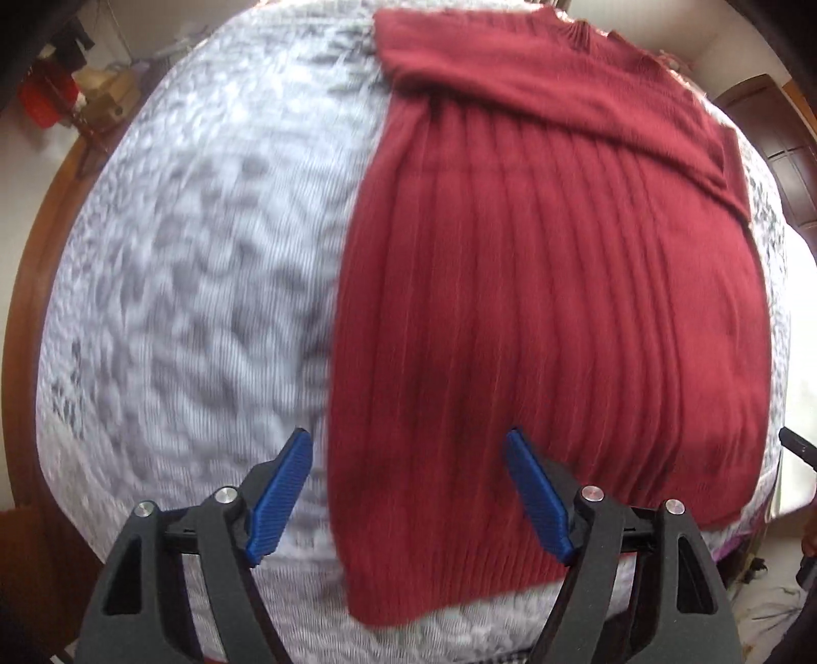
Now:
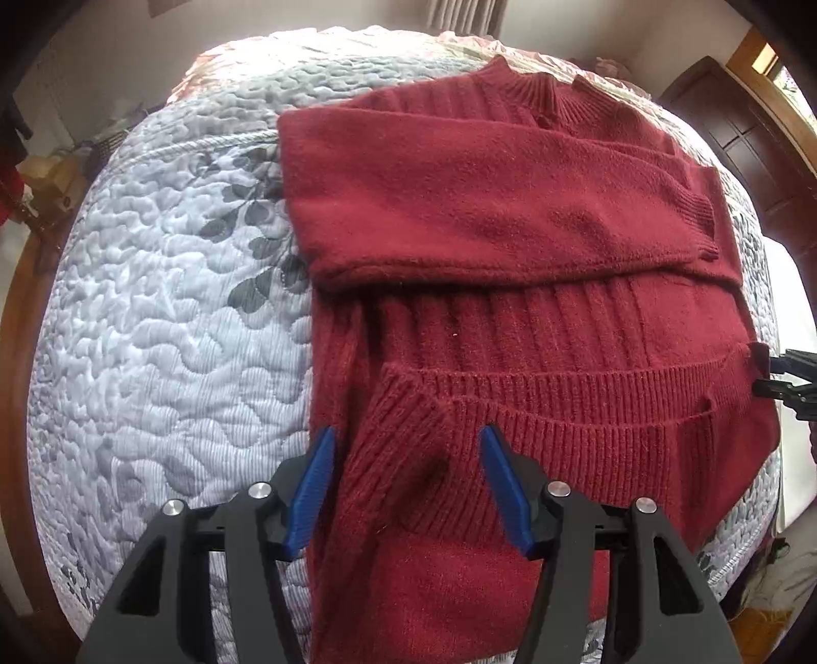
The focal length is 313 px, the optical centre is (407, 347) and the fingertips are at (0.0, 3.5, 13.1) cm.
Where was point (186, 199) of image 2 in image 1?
[296, 47]
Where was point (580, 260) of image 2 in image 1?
[591, 122]
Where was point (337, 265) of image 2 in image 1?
[415, 70]
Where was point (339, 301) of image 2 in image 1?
[413, 93]
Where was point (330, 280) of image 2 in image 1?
[409, 79]
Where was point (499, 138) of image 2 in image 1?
[539, 47]
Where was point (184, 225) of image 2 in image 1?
[295, 58]
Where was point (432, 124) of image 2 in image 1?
[489, 31]
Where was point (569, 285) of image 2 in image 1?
[583, 135]
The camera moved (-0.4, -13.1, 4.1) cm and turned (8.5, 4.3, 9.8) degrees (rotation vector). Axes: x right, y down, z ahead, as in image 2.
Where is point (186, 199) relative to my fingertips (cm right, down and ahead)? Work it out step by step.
In image 1: (296, 47)
Lens distortion: too large to triangulate
Depth by eye ≈ 17.4 cm
Right of the camera ≈ -16.8 cm
Down from the camera ≈ -11.2 cm
Offset = (right, down, depth) - fingertips = (-16.8, -11.2, 17.4) - (0.0, 3.5, 13.1) = (-16.8, -14.7, 4.3) cm
Between the fingers? no
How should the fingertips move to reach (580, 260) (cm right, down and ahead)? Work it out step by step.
In image 1: (591, 122)
Lens distortion: too large to triangulate
Depth by eye ≈ 17.9 cm
Right of the camera ≈ 11.5 cm
Down from the camera ≈ -5.8 cm
Offset = (right, down, depth) - fingertips = (11.5, -5.8, 17.9) - (0.0, 3.5, 13.1) = (11.5, -9.3, 4.8) cm
Between the fingers? no
